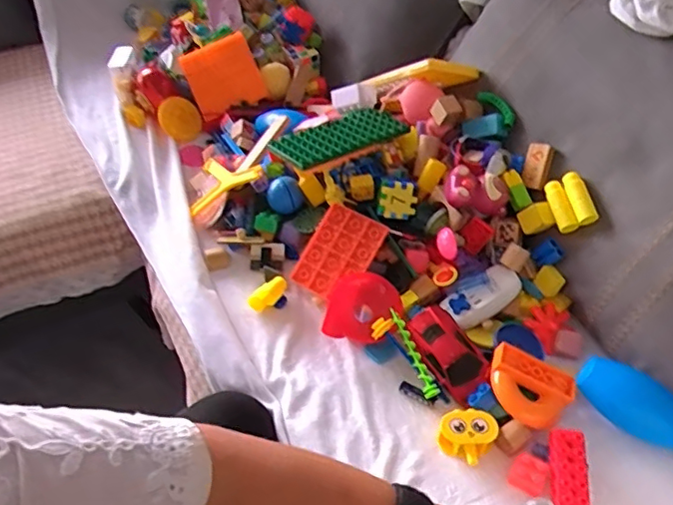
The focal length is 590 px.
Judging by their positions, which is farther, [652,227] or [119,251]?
[119,251]

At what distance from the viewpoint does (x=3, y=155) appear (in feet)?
3.353

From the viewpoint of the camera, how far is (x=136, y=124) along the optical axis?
3.496ft

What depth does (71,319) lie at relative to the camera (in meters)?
1.157

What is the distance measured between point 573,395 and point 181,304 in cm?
50.9

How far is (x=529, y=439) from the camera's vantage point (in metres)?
0.651

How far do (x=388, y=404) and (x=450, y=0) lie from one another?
70.3 centimetres

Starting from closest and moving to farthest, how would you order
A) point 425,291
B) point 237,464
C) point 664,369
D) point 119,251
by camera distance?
1. point 237,464
2. point 664,369
3. point 425,291
4. point 119,251

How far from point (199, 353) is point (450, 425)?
13.06 inches

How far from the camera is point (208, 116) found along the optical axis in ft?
3.458

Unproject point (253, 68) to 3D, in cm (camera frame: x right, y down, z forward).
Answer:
(-16.2, -35.8, 114.4)

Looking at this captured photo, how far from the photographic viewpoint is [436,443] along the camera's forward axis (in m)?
0.657

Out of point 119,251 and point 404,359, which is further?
point 119,251

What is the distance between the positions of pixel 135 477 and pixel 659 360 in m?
0.619

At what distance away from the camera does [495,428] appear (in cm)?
64.7

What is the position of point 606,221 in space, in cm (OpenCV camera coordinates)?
(33.0, -3.8, 72.0)

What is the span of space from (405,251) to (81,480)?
59.6cm

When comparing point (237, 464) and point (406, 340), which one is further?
point (406, 340)

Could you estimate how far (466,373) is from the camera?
0.689 meters

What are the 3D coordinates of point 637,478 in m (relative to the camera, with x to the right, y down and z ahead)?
(0.339, 0.255, 0.663)

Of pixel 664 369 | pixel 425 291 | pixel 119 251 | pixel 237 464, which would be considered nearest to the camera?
pixel 237 464

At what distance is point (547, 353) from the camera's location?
0.742 m

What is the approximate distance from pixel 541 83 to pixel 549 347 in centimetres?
36.1
